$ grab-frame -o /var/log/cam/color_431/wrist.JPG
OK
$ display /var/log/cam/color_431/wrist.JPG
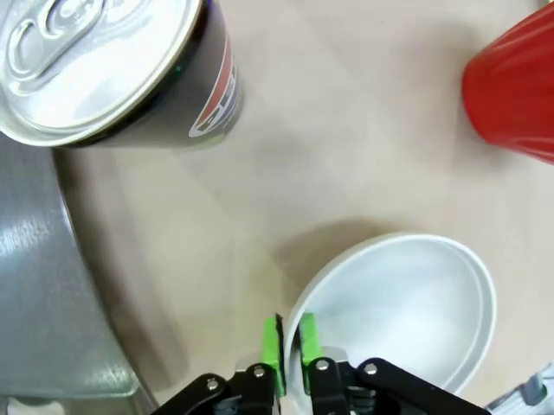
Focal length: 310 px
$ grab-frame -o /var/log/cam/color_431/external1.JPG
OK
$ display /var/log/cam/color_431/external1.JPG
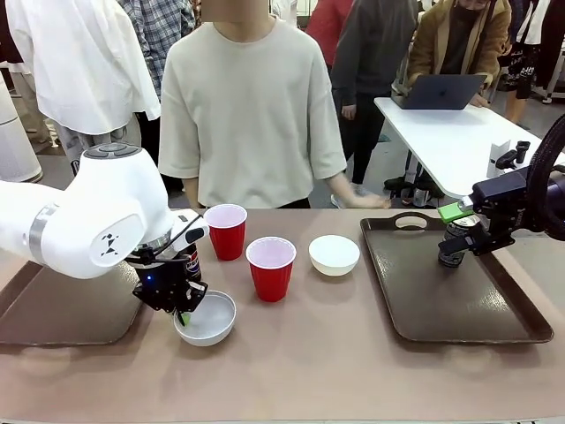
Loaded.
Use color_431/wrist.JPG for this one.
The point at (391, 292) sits 14.6 centimeters from the camera.
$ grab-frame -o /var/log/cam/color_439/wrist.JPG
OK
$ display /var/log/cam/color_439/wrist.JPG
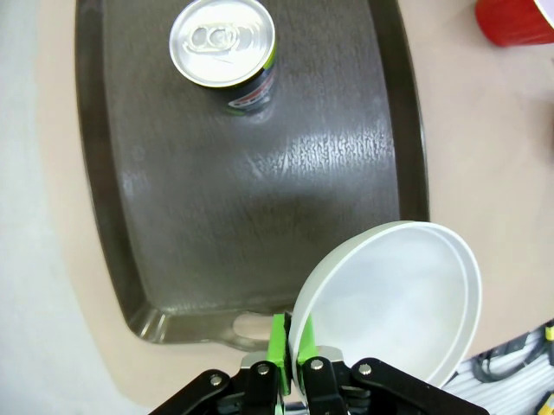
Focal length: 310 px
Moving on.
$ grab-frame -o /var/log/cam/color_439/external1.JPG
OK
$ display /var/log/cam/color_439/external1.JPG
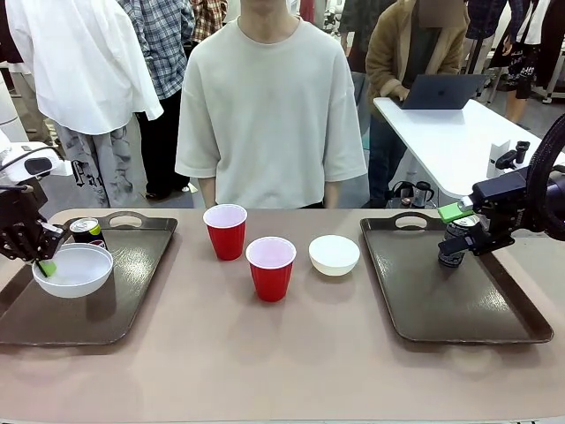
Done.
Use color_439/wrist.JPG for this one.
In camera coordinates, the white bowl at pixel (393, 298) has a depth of 15.2 centimeters.
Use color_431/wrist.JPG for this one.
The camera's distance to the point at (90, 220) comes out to 15.5 centimeters.
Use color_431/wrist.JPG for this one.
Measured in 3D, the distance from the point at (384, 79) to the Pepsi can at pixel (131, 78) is 14.3 centimeters.
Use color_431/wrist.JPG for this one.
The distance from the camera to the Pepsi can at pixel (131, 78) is 4.3 centimeters.
